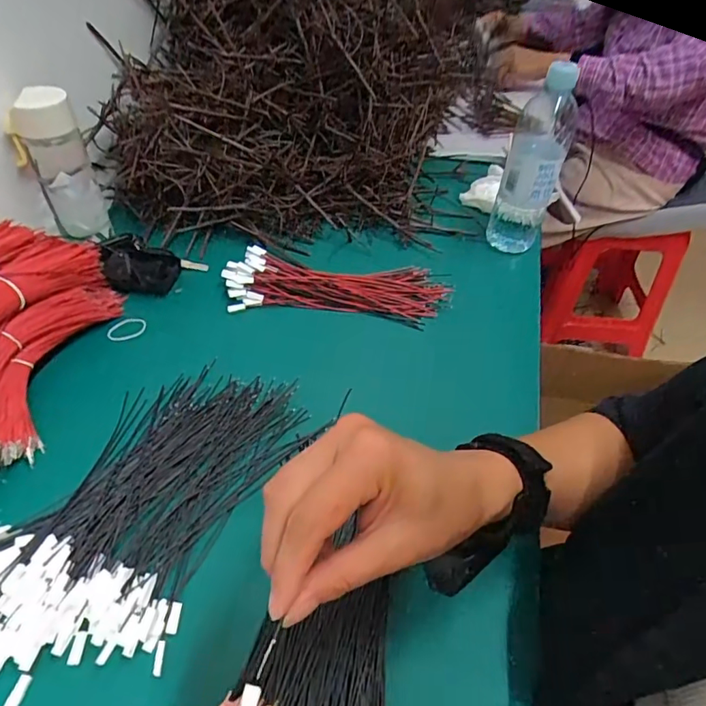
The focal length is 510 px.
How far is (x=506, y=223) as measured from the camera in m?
0.697

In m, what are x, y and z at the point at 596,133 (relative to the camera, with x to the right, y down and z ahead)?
(0.557, -0.501, 1.171)

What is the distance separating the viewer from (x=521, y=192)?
638mm

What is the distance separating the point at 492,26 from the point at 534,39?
118 mm

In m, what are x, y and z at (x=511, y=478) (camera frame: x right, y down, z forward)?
(0.091, 0.072, 0.294)

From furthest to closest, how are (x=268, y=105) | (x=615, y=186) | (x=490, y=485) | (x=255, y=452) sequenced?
1. (x=615, y=186)
2. (x=268, y=105)
3. (x=255, y=452)
4. (x=490, y=485)

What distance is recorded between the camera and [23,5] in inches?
28.44

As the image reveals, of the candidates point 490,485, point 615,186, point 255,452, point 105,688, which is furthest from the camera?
point 615,186

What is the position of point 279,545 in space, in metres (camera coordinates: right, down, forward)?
(-0.033, 0.087, 0.231)

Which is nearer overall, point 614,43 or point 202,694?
point 202,694

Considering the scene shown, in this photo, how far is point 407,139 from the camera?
778 millimetres

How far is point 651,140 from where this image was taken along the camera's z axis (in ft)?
4.008

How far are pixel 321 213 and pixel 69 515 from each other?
1.507 ft

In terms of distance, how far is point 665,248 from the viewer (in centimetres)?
137.7

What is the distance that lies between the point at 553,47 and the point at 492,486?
1.503 metres

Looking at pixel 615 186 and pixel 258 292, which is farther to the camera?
pixel 615 186

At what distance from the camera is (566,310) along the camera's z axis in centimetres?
153.1

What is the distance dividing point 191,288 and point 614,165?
109.7 centimetres

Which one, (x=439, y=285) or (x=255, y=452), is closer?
(x=255, y=452)

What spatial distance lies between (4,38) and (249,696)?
37.39 inches

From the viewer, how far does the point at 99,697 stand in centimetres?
32.8

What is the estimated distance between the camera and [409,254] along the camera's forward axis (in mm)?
679

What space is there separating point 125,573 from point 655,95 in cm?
124.7
